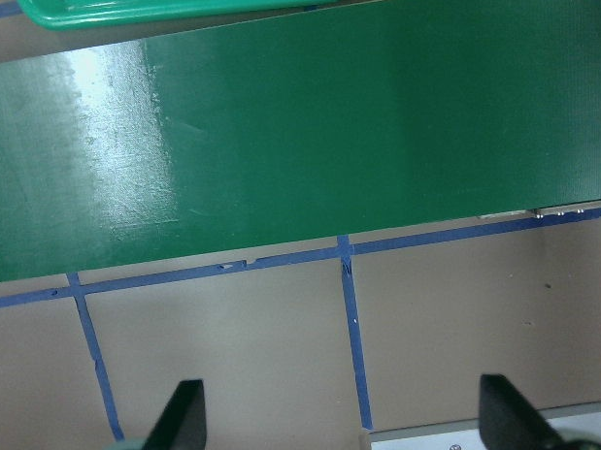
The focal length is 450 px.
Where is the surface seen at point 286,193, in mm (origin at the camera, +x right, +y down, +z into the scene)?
(-9, -22, 316)

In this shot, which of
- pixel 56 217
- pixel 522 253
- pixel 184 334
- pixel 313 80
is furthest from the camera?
pixel 184 334

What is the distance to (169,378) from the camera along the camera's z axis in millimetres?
435

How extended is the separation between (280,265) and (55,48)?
25.4cm

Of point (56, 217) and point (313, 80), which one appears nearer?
point (313, 80)

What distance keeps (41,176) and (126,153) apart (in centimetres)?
6.4

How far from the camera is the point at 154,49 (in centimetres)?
29.6

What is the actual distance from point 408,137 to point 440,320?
0.190 metres

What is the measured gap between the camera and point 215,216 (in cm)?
32.1

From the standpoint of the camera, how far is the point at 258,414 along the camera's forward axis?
443mm

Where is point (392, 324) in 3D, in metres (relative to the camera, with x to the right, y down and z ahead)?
(0.085, 0.091, 0.414)

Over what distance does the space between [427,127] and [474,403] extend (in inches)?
11.20

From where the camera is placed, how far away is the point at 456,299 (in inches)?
15.99

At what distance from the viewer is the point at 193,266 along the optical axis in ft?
1.326

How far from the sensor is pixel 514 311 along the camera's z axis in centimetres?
40.8

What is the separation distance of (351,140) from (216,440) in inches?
13.07

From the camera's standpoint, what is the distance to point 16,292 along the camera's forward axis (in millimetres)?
414

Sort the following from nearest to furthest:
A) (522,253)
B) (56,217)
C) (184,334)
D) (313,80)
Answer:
(313,80) < (56,217) < (522,253) < (184,334)

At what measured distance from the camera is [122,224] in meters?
0.325

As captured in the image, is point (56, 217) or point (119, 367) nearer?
point (56, 217)

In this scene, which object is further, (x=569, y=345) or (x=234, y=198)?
(x=569, y=345)

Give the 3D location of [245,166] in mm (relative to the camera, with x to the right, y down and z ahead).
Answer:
(-38, -41, 313)

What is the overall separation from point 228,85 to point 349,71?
80 mm
